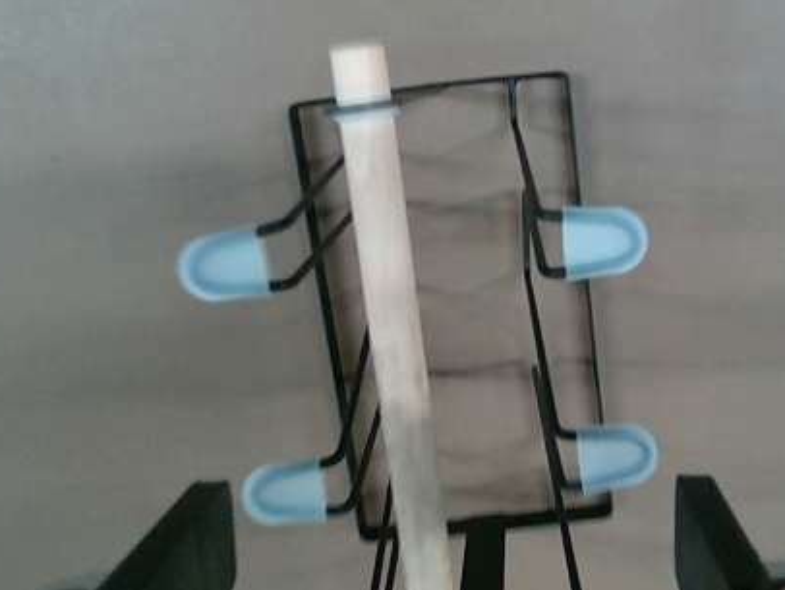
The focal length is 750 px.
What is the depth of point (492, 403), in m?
0.381
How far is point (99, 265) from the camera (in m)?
0.369
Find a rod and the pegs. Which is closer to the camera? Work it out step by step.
Rod: pixel (387, 318), depth ≈ 19.0 cm
Pegs: pixel (600, 246), depth ≈ 21.6 cm
Depths: 19.0 < 21.6
Answer: rod
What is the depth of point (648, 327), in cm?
37.3
